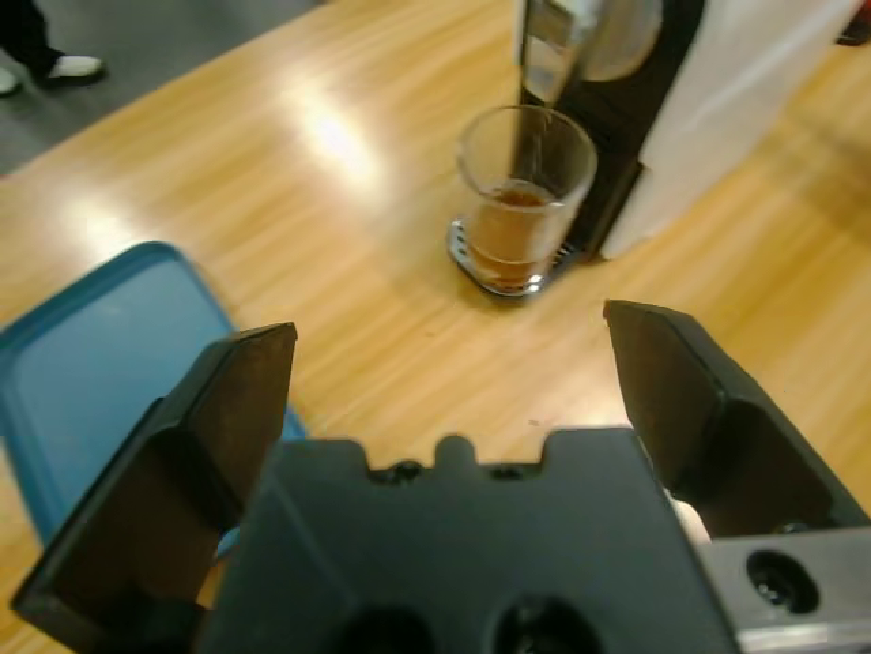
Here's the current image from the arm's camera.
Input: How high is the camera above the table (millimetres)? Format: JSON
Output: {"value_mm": 275}
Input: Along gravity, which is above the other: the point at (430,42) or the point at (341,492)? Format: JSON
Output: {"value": "point at (341,492)"}
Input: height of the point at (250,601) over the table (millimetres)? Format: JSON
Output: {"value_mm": 227}
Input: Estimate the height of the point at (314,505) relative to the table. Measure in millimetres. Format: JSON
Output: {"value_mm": 222}
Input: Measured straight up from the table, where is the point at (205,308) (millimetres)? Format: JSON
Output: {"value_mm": 0}
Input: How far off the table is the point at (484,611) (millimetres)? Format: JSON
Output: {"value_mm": 229}
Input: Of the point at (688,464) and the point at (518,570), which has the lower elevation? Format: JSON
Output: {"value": "point at (688,464)"}
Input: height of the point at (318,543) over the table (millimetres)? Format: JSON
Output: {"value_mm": 224}
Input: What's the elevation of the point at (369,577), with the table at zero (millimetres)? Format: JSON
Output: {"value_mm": 226}
